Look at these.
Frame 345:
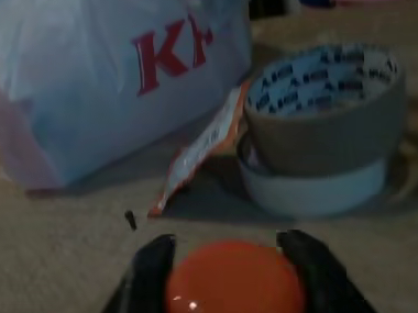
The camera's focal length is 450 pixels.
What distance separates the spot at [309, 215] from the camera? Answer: About 22 cm
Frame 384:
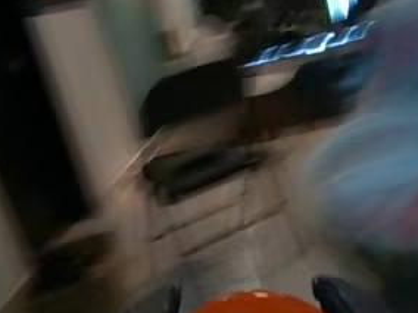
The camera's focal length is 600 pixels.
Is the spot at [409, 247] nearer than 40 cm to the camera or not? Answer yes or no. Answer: Yes
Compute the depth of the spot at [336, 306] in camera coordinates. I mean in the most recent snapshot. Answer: About 9 cm
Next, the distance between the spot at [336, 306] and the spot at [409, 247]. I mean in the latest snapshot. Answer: About 19 cm
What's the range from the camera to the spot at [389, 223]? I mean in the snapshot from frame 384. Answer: About 27 cm
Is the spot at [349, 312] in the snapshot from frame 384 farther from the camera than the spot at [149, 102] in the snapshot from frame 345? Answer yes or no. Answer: No
